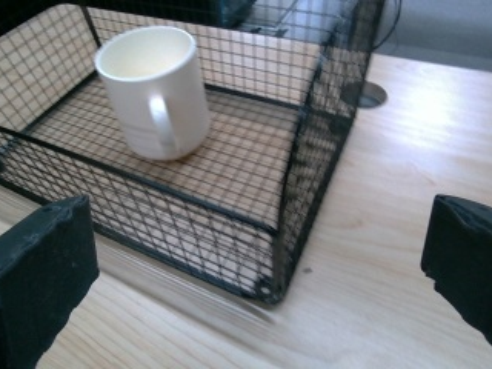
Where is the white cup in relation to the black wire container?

The white cup is inside the black wire container.

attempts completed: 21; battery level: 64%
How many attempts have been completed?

21 attempts

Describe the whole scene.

A white cup with a handle sits in a black wire mesh basket on a light wood-grain surface. There is a round hole in the surface near the far end of the basket, and a thin dark cable is visible at the top. Dark gripper fingers show at the left and right edges of the view.

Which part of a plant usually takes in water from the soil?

The roots

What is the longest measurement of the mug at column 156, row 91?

about 11.9 centimeters

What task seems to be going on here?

The gripper may be about to pick up the cup or may have just put it down, but the photo doesn't make clear which.

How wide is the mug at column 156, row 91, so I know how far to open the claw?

about 7.7 centimeters

